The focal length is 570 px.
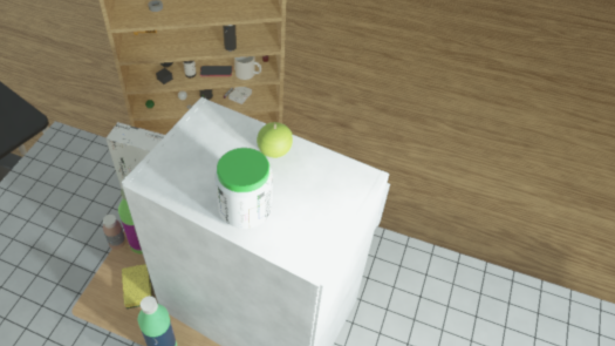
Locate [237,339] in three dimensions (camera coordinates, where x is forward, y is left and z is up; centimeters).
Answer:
(113.5, 14.1, -33.1)

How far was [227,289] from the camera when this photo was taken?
3.234 ft

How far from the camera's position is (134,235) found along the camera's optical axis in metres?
1.275

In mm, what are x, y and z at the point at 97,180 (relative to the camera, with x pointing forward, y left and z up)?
(1472, 560, -19)

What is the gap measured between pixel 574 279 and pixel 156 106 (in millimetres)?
1860

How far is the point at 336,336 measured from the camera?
4.044 feet

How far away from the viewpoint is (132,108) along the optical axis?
8.331 feet

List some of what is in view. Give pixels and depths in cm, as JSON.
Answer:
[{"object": "bottle", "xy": [114, 232], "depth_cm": 129.1}, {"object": "jar", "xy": [244, 188], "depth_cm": 79.4}, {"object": "sponge", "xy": [136, 285], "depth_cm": 125.7}]

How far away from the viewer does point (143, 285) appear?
1258mm

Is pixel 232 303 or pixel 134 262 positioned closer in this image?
pixel 232 303

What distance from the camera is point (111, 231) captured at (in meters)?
1.288

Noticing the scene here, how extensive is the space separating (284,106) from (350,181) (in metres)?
1.972

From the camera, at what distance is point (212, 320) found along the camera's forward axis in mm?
1132

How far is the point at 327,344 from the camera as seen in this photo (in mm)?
1141

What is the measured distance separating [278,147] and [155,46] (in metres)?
1.612

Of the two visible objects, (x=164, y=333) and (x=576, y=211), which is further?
(x=576, y=211)

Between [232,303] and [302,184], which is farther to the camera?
[232,303]

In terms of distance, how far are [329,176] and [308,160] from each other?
4.8 centimetres
